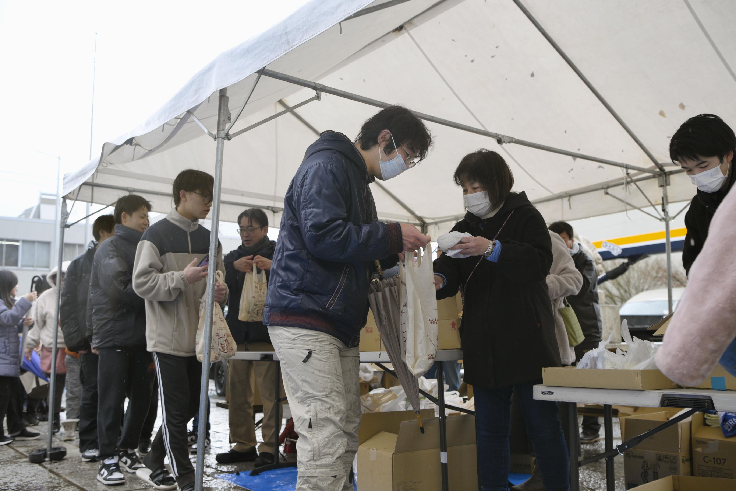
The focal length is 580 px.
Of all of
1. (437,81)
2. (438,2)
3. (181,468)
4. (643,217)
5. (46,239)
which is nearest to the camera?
(181,468)

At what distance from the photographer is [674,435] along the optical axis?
2844mm

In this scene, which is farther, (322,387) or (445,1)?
(445,1)

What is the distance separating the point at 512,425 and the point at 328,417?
1.98 m

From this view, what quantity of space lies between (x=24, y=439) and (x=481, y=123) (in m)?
4.94

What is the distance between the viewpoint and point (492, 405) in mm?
2417

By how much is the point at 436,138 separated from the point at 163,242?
3.20m

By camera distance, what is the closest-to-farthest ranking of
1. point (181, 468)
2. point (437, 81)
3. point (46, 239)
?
point (181, 468) < point (437, 81) < point (46, 239)

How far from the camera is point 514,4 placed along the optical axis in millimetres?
4084

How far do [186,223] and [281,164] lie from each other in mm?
2881

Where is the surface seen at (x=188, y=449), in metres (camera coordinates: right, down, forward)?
(-1.31, 1.49, 4.25)

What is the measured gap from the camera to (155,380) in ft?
12.3

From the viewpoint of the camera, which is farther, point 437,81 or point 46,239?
point 46,239

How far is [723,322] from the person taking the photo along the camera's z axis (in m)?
0.93

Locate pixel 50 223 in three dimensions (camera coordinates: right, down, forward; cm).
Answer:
(-1428, -97, 2641)

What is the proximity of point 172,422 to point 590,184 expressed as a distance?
15.0 feet

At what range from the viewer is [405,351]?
7.65 ft

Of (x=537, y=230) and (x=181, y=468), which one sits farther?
(x=181, y=468)

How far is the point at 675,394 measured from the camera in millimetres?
1829

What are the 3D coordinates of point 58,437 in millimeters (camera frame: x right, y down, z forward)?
(-2801, 1737, 5269)

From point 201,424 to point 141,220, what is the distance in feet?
5.89

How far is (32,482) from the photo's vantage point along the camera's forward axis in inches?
138

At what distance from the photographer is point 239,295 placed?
4367 mm
